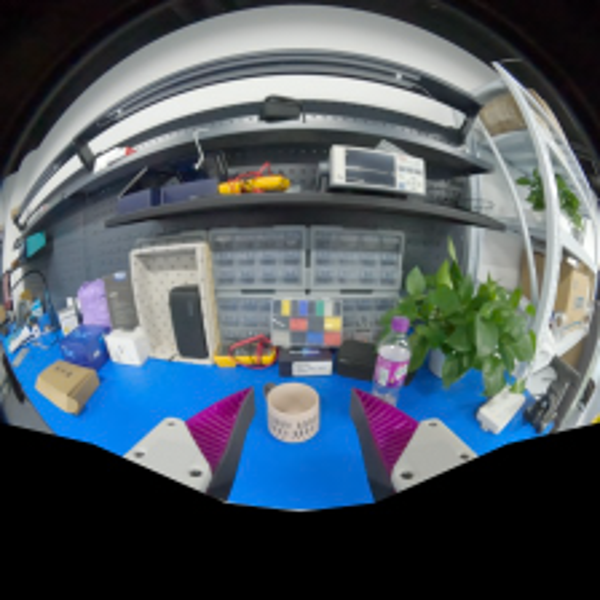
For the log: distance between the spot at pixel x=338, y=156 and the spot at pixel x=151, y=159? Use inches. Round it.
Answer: 25 in
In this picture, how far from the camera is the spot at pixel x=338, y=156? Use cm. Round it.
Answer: 39 cm
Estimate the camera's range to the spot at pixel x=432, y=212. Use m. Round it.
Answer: 0.47 m
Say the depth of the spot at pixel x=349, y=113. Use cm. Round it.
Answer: 62 cm
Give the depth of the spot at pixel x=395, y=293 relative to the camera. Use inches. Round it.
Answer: 26 in
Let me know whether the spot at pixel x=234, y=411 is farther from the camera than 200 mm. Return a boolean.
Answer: false
